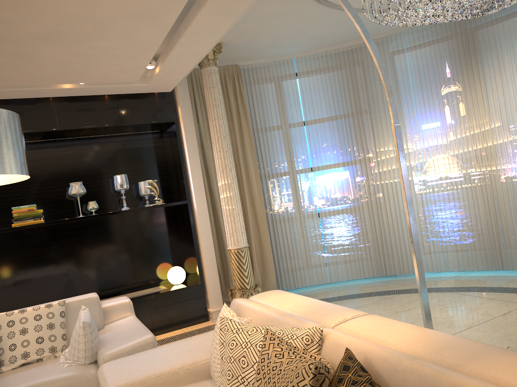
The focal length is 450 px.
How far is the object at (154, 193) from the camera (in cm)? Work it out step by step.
Edge pixels: (150, 180), (158, 205)
Real size ≈ 29.8 cm
Apparent size = √((158 - 150)² + (205 - 180)²) = 26 px
Distance = focal length · real size / apparent size = 450 · 29.8 / 26 = 515.8 cm
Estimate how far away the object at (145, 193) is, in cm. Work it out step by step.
Edge pixels: (143, 181), (148, 206)
Real size ≈ 30.6 cm
Apparent size = √((148 - 143)² + (206 - 181)²) = 25 px
Distance = focal length · real size / apparent size = 450 · 30.6 / 25 = 550.8 cm
